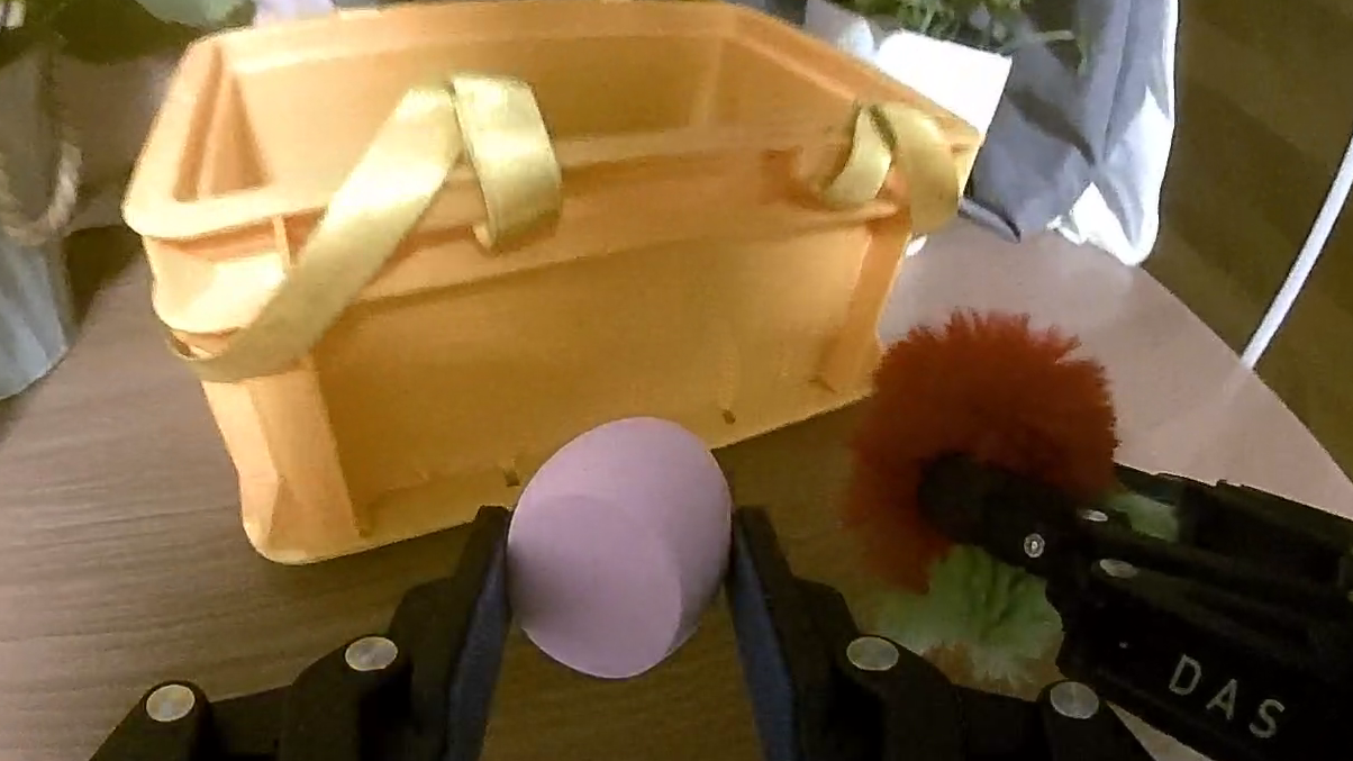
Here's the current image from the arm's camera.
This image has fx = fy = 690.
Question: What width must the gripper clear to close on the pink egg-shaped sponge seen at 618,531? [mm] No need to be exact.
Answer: 33mm.

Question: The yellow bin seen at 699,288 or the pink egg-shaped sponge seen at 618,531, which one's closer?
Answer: The pink egg-shaped sponge.

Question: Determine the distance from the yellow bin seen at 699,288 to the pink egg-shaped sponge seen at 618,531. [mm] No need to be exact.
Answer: 146mm.

